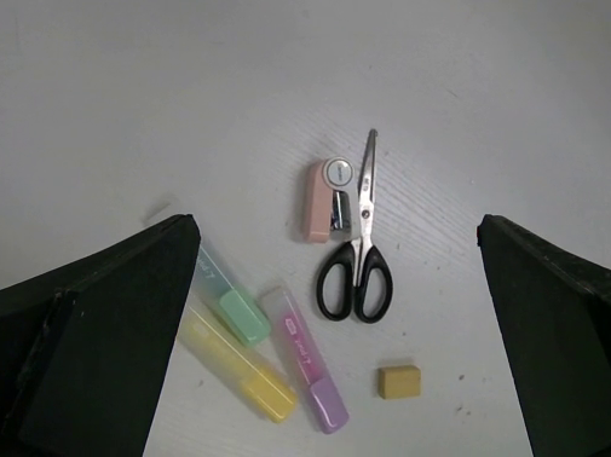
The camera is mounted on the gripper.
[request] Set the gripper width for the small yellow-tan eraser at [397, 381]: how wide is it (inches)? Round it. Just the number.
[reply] 1
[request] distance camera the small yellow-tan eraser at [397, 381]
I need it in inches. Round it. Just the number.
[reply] 15
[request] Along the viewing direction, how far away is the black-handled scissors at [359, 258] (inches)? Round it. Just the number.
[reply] 15
